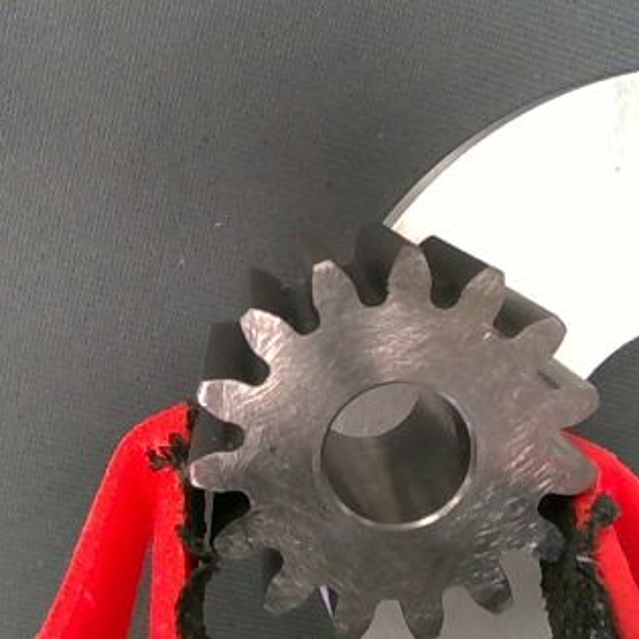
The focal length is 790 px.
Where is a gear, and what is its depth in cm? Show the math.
Pixel: (404, 512)
Opposite edges: (247, 499), (561, 365)
Span in pixels = √((561 − 247)² + (499 − 365)²) = 341 px
Real span ≈ 3.4 cm
Depth = focal length × real span ÷ span in pixels = 790 × 3.4 ÷ 341 = 7.9 cm
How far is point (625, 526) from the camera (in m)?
0.078
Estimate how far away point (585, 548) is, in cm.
7.8
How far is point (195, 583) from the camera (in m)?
0.074
